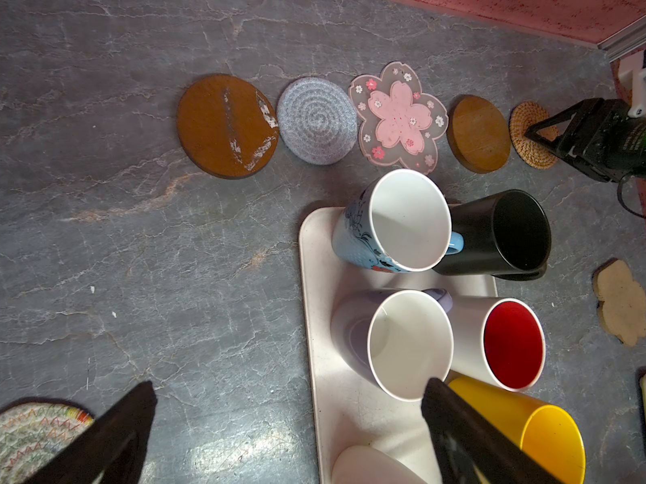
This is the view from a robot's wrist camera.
I'm trying to tell which is farther from the camera, the glossy brown round coaster at (225,115) or the brown disc at (479,135). -> brown disc
Jaw opening for the glossy brown round coaster at (225,115)? I need it in mm. Just the number. -> 110
If I'm looking through this camera, how far away is the spiral coaster at (317,115)? I need it in mm. Just the number. -> 334
